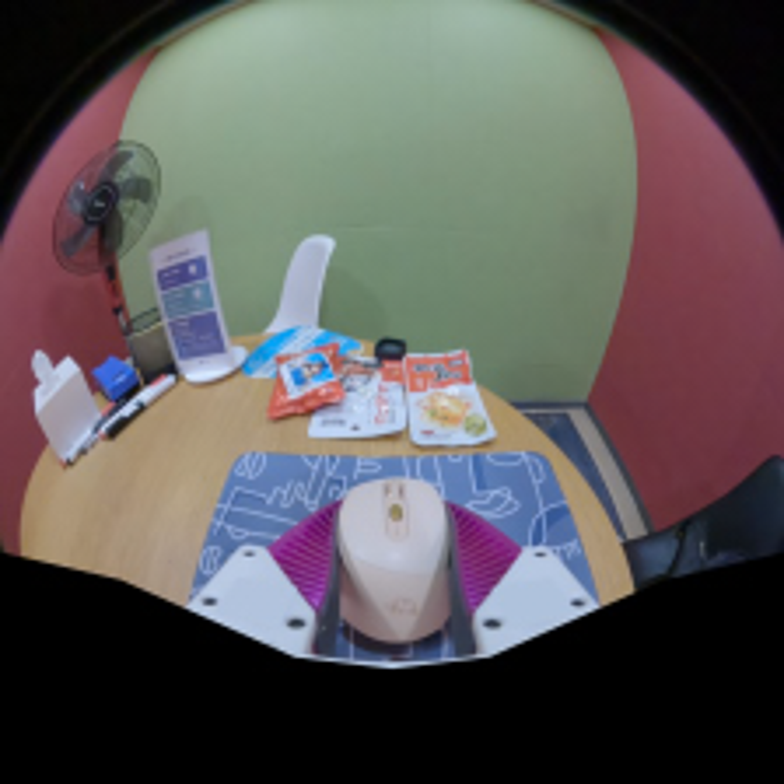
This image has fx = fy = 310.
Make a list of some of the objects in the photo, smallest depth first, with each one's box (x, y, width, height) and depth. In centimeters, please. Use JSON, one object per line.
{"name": "blue patterned mat", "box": [189, 452, 409, 210], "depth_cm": 23.3}
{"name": "white sign stand", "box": [150, 231, 98, 154], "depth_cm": 31.2}
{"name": "orange snack packet", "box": [266, 343, 80, 77], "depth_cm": 32.4}
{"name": "white orange food packet", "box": [402, 350, 95, 94], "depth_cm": 32.7}
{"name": "white orange food packet", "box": [308, 357, 98, 81], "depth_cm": 32.8}
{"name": "blue plastic packet", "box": [242, 326, 118, 52], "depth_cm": 46.4}
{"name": "white plastic chair", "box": [262, 234, 74, 98], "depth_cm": 78.1}

